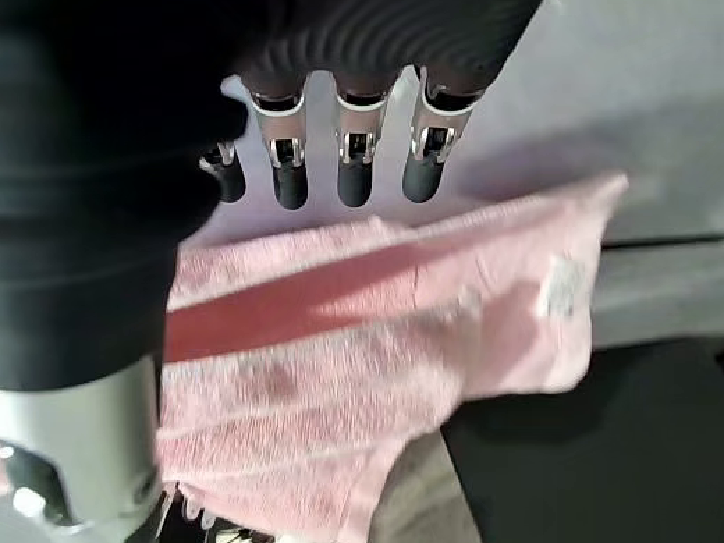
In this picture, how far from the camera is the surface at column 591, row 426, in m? 0.479
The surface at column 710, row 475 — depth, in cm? 48.3
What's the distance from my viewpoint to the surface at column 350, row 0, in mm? 65
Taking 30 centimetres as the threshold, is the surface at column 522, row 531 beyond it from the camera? Yep.
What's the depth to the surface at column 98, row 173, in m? 0.044
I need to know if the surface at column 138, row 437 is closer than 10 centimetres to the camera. Yep.
